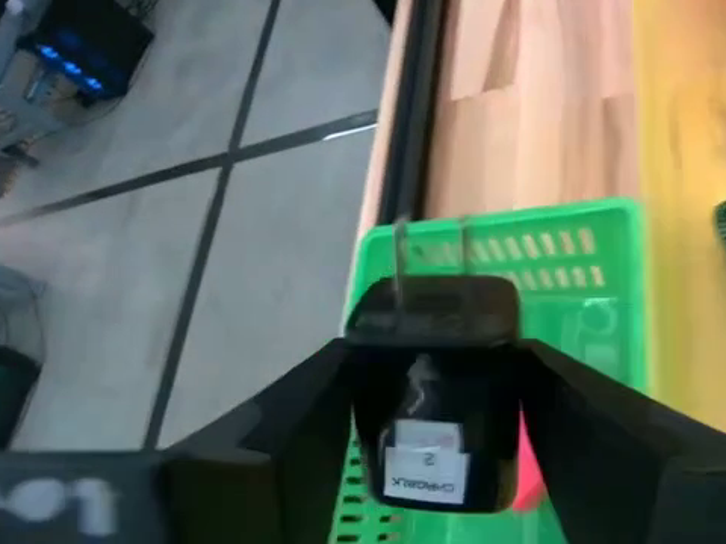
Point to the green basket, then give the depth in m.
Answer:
(515, 259), 0.201 m

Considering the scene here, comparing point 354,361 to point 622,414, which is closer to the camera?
point 622,414

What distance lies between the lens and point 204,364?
5.298ft

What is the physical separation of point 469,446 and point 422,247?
13.2cm

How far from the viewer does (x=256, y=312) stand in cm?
158.0

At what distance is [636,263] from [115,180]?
2771 millimetres

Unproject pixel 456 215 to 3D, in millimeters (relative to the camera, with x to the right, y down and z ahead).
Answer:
(51, -31, 267)

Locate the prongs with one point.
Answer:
(401, 263)

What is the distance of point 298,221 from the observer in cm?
164.9

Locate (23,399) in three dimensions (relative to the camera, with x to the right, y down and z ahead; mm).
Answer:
(-1413, 534, 2117)

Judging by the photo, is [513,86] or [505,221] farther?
[513,86]

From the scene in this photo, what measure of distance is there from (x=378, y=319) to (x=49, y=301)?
107.58 inches

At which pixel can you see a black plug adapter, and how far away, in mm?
(428,327), 90 mm

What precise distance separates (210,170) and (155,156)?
513 mm

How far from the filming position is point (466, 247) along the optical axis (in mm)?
205

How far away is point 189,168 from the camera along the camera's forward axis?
218.0cm

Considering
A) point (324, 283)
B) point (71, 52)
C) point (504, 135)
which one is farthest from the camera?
point (71, 52)

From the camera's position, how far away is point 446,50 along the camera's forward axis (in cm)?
32.2

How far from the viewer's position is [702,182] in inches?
7.89

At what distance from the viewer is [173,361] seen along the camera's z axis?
1.709 meters
